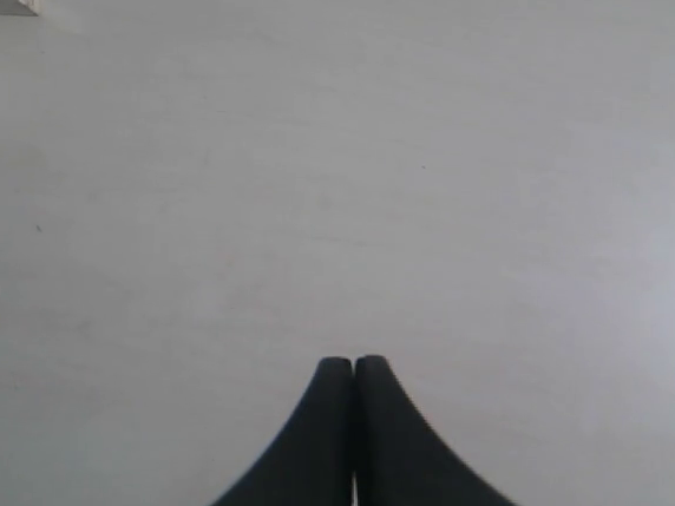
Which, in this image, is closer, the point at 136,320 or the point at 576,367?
the point at 136,320

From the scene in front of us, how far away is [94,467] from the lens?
307mm

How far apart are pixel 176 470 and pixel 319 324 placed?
0.349 feet

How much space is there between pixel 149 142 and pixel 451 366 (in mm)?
201

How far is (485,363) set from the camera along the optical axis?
0.331 m

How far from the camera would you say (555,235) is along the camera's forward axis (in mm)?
328

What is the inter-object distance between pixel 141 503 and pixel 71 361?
0.274 ft

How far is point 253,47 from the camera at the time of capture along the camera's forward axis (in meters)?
0.295

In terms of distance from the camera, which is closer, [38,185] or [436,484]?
[436,484]

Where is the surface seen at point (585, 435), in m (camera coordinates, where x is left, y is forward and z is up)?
(-0.146, 0.344, -0.107)

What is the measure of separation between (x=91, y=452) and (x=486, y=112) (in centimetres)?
27.4

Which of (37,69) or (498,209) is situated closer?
(37,69)

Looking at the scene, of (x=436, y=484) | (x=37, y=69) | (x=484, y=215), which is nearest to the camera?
(x=436, y=484)

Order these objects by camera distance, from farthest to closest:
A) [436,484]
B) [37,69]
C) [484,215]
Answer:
[484,215] → [37,69] → [436,484]

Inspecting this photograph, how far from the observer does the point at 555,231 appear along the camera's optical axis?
328 mm

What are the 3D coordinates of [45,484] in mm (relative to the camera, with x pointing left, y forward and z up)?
(149, 304, -118)

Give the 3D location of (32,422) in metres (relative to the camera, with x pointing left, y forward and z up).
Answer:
(0.153, 0.300, -0.085)

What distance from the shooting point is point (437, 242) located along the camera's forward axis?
319mm

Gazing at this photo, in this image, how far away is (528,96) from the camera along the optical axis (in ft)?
1.042

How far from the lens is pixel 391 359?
0.322 m

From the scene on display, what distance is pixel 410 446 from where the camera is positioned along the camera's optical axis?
0.083 metres

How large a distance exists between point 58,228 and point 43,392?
0.273 ft

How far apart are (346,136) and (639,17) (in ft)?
0.585
